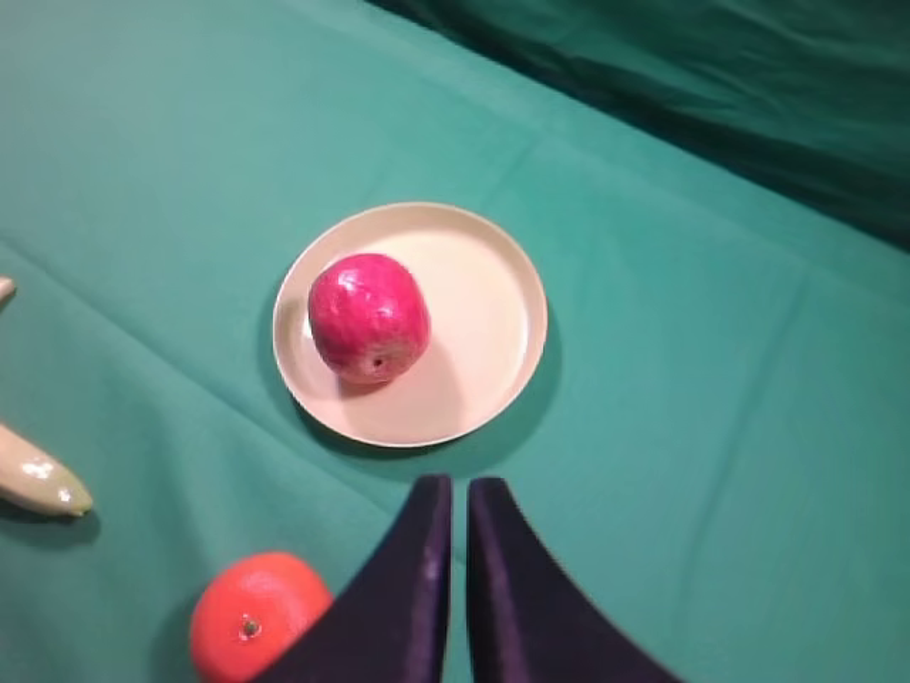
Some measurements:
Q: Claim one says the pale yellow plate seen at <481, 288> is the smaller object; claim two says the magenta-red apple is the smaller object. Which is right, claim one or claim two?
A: claim two
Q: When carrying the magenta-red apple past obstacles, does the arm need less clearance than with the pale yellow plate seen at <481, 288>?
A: yes
